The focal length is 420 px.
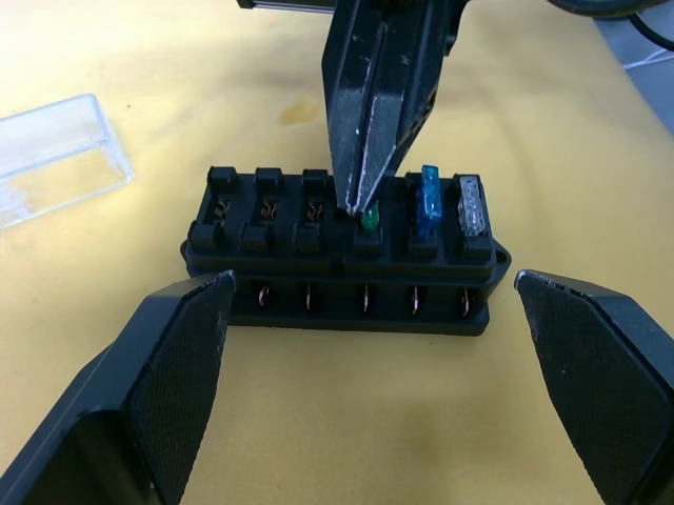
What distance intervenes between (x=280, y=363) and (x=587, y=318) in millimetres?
79

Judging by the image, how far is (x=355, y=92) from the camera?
0.349 ft

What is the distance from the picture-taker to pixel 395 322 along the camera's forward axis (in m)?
0.119

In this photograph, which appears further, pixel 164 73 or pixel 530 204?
pixel 164 73

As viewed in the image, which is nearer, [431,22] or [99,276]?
[431,22]

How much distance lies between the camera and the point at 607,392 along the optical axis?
0.069 metres

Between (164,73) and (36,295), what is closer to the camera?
(36,295)

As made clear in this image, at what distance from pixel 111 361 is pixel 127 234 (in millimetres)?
99

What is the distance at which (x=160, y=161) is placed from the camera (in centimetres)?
16.8

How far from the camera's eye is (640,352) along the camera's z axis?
6.2 centimetres

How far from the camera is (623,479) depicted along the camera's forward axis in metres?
0.065

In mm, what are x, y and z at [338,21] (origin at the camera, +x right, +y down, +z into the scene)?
(0, -63, 110)

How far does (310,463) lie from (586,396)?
65mm

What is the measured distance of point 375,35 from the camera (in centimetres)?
10.6

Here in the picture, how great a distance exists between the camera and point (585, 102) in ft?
0.604

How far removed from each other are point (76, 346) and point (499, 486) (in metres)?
0.122

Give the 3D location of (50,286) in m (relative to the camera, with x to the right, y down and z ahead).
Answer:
(-0.095, 0.011, 0.135)

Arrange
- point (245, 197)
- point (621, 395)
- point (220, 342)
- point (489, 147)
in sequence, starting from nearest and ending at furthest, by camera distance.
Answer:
point (621, 395) → point (220, 342) → point (245, 197) → point (489, 147)

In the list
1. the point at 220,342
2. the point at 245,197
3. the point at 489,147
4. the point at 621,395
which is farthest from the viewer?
the point at 489,147

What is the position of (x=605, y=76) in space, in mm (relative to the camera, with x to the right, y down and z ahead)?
(129, -86, 196)

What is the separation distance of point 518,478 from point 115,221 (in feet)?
0.493

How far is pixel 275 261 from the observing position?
110mm

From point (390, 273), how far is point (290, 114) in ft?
0.344
